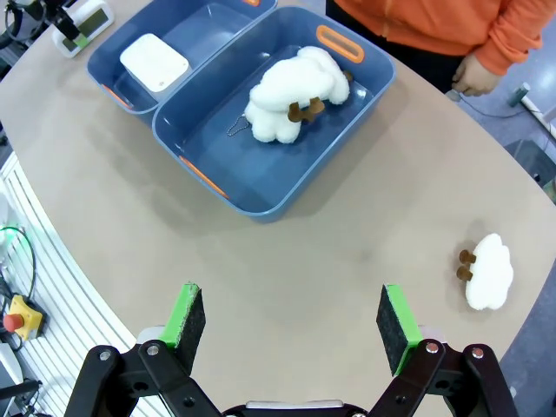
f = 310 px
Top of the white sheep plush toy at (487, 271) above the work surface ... 0.041 metres
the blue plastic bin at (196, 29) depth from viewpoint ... 0.490 metres
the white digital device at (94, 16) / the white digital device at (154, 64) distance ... 0.275 metres
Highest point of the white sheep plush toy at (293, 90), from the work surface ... 0.084 metres
